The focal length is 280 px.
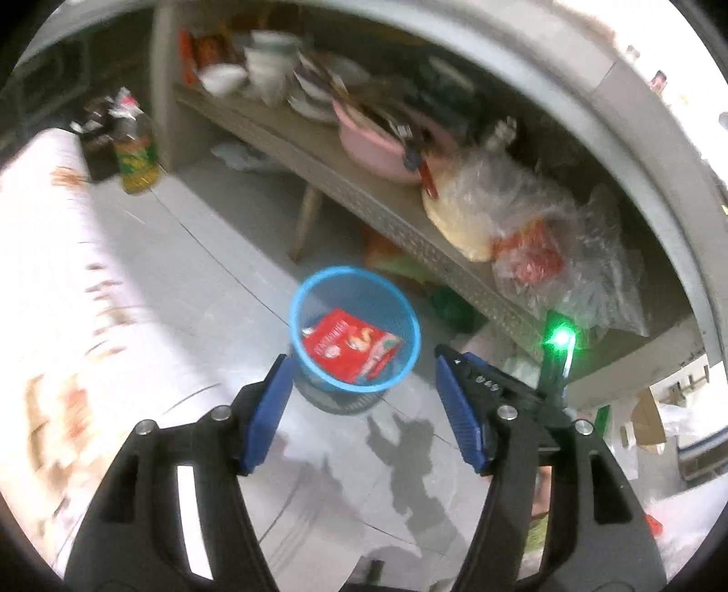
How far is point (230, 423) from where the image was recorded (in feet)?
0.23

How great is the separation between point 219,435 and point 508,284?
453 mm

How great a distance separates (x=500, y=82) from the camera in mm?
493

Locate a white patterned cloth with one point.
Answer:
(68, 273)

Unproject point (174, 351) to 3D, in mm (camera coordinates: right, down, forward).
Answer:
(-466, 150, 552)

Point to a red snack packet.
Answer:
(350, 347)

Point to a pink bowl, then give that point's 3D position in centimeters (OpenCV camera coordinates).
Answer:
(373, 150), at (1.4, -24.7, 45.1)

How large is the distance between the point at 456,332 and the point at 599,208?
1.970 feet

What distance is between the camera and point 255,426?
75 millimetres

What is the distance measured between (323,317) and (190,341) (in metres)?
0.34

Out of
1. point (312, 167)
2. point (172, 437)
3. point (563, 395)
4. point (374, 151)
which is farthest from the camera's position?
point (312, 167)

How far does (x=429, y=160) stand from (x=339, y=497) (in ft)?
2.39

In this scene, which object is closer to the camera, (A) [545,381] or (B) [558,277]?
(A) [545,381]

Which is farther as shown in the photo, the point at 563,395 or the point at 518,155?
the point at 518,155

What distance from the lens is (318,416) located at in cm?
60.6

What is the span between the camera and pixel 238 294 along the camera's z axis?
0.69 meters

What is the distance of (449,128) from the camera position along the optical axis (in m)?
0.61

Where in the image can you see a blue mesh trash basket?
[305,300]

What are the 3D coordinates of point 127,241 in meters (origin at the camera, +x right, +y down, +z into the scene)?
(-0.740, -0.152, 0.624)

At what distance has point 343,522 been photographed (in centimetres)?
48.1

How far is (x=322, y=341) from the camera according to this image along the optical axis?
59.4cm

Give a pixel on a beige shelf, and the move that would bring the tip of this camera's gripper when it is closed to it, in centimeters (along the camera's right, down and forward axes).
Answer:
(365, 190), offset (0.0, -21.6, 35.7)
